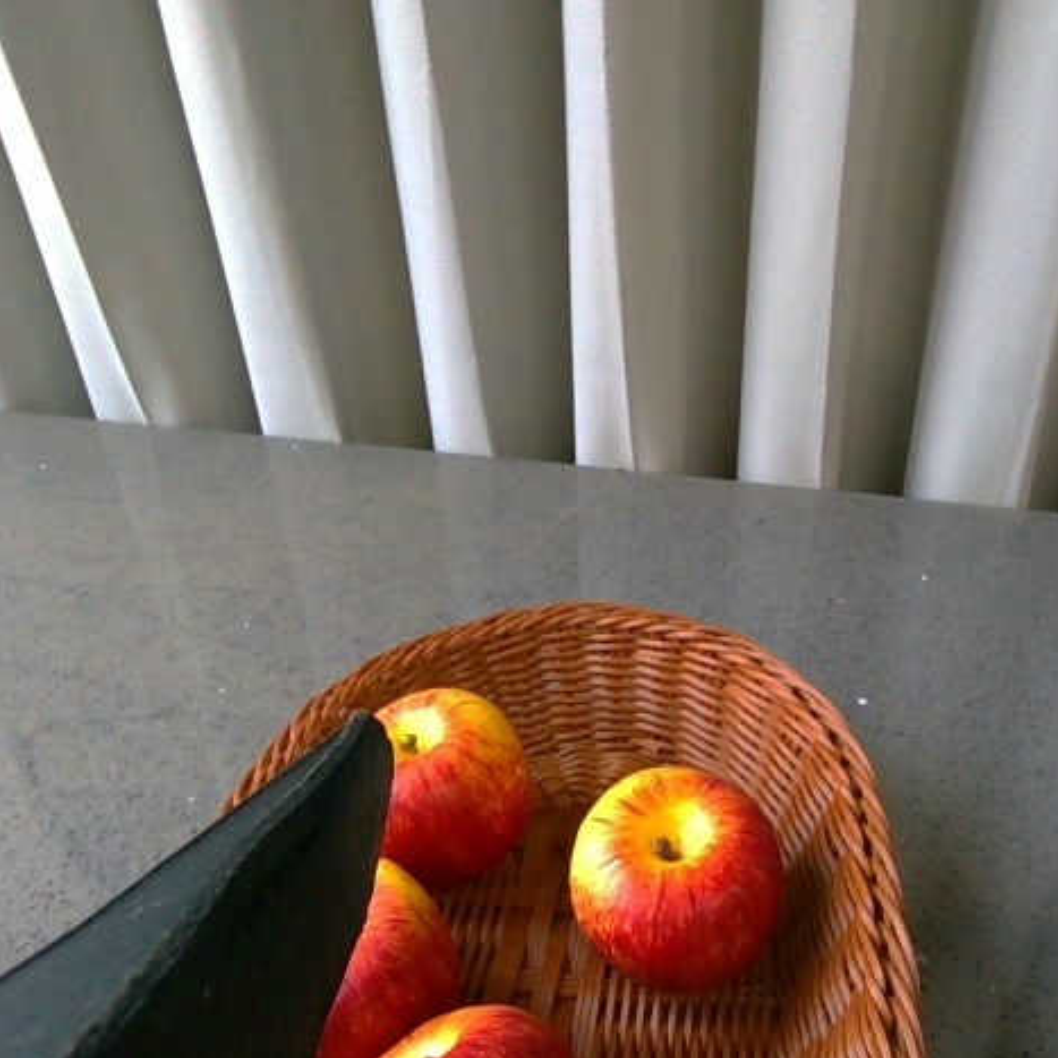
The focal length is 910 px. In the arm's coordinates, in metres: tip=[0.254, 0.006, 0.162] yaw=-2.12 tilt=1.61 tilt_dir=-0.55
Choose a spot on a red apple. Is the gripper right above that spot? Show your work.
Red apple: at (676, 871)
Going straight down, the gripper lands: below the image
Error right in the image ≈ 0.000 m
Error up in the image ≈ 0.124 m
Image right, in the arm's axes = (cos(yaw), sin(yaw)) = (cos(-2.12), sin(-2.12)) = (-0.522, -0.853)
Image up, in the arm's axes = (-sin(yaw), cos(yaw)) = (0.853, -0.522)
Move = error right * image right + error up * image up = 0.000 * (-0.522, -0.853) + 0.124 * (0.853, -0.522) = (0.106, -0.065) m
New position = tip + move = (0.254, 0.006) + (0.106, -0.065) = (0.360, -0.059) m
Distance to move = sqrt(0.106^2 + (-0.065)^2) = 0.124 m
Lined up (within 0.02 m)? 0.124 >= 0.02, so no
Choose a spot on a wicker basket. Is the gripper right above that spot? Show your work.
Wicker basket: at (610, 689)
Going straight down, the gripper lands: below the image
Error right in the image ≈ -0.028 m
Error up in the image ≈ 0.262 m
Image right, in the arm's axes = (cos(yaw), sin(yaw)) = (cos(-2.12), sin(-2.12)) = (-0.522, -0.853)
Image up, in the arm's axes = (-sin(yaw), cos(yaw)) = (0.853, -0.522)
Move = error right * image right + error up * image up = -0.028 * (-0.522, -0.853) + 0.262 * (0.853, -0.522) = (0.238, -0.113) m
New position = tip + move = (0.254, 0.006) + (0.238, -0.113) = (0.492, -0.107) m
Distance to move = sqrt(0.238^2 + (-0.113)^2) = 0.263 m
Lined up (within 0.02 m)? 0.263 >= 0.02, so no
